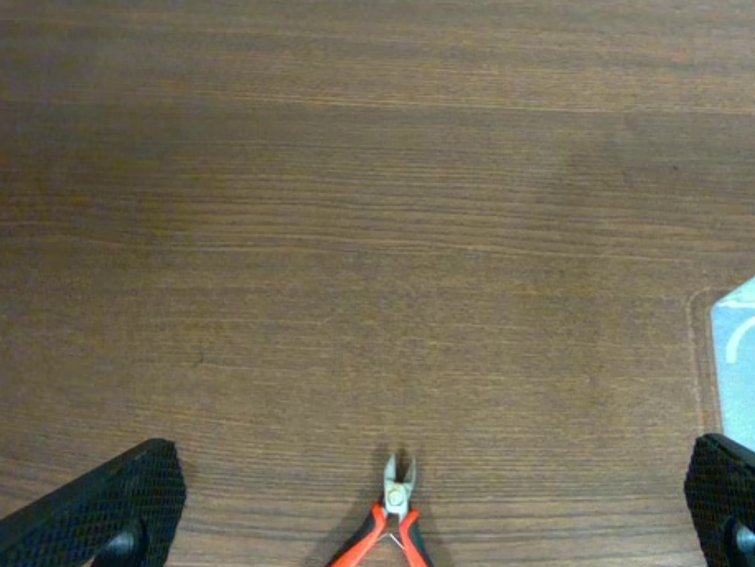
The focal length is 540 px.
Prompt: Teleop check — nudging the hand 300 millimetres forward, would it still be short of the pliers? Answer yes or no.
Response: no

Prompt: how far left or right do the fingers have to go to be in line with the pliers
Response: 22 millimetres to the left

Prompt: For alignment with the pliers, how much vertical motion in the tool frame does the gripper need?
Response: 156 millimetres down

